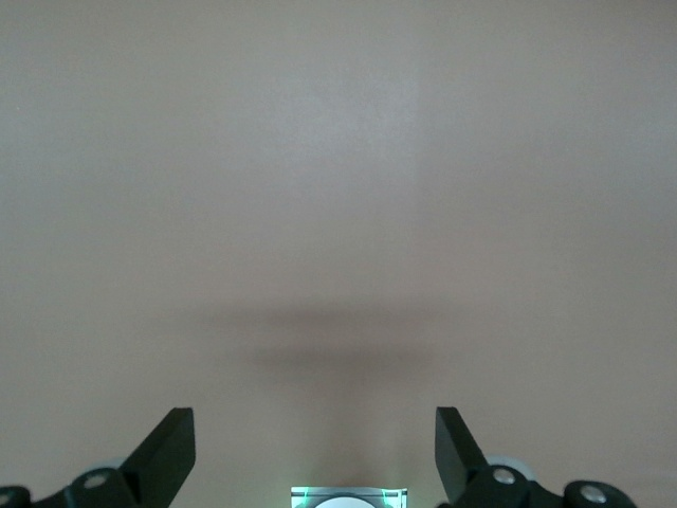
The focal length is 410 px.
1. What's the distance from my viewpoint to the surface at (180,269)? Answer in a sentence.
It's roughly 61.5 cm from the lens.
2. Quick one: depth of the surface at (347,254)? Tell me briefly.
Approximately 61.3 cm.
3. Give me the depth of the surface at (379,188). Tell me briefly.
Maybe 59.8 cm.
